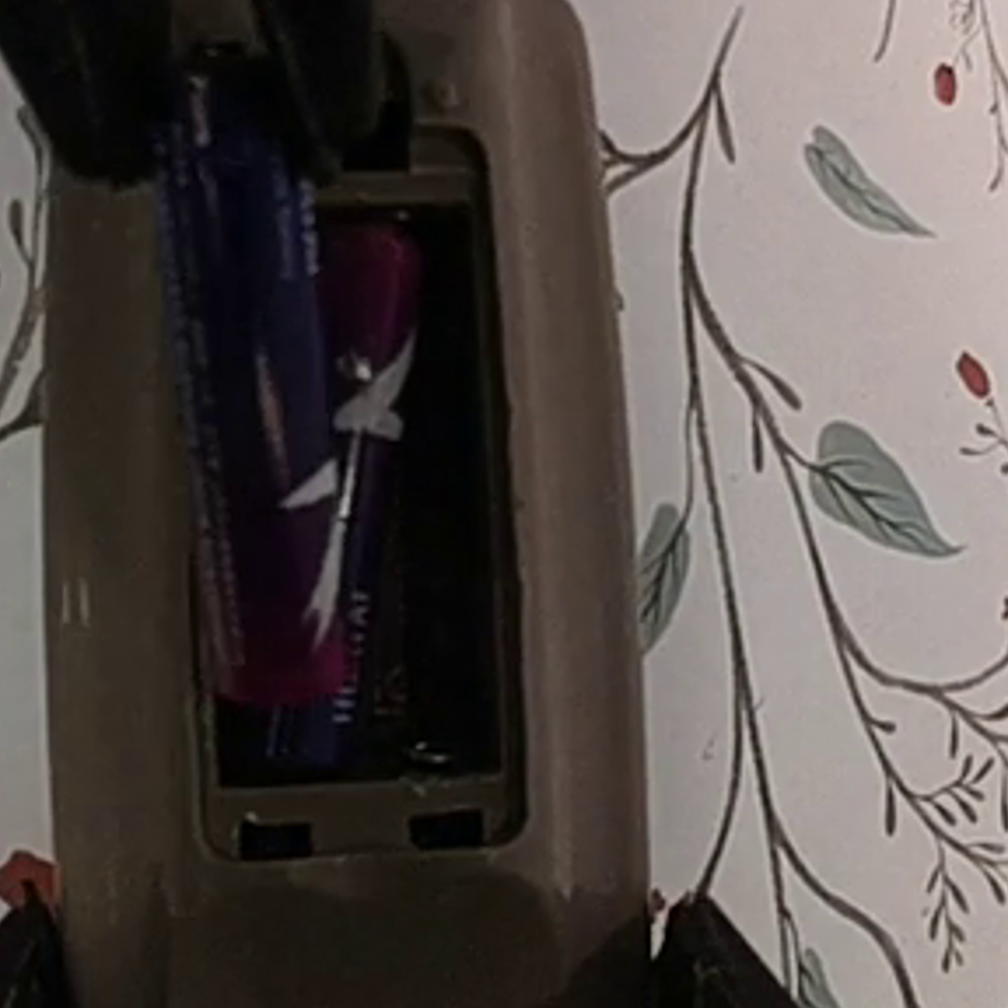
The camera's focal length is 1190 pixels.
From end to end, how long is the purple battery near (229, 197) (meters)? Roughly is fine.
0.04 m, roughly.

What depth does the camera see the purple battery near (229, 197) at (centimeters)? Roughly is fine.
7 cm.

